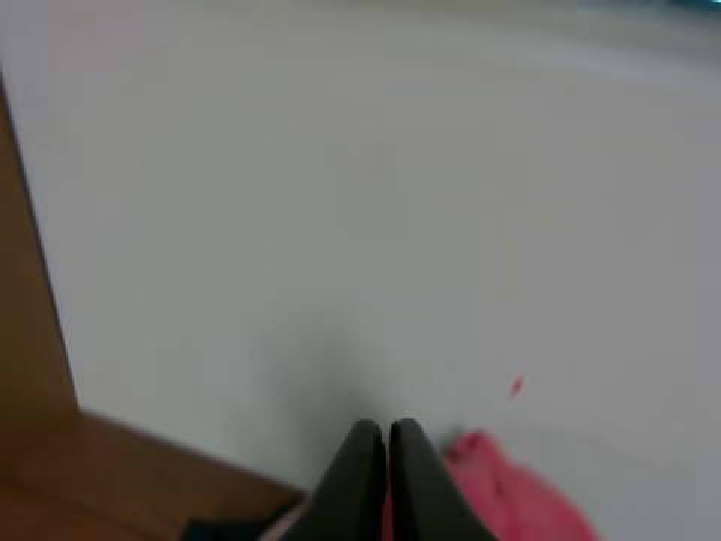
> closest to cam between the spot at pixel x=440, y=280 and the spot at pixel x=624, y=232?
That's the spot at pixel x=624, y=232.
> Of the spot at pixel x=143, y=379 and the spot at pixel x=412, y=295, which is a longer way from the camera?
The spot at pixel x=143, y=379 is the farther one.
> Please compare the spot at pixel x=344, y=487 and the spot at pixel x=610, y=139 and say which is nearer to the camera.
the spot at pixel x=344, y=487
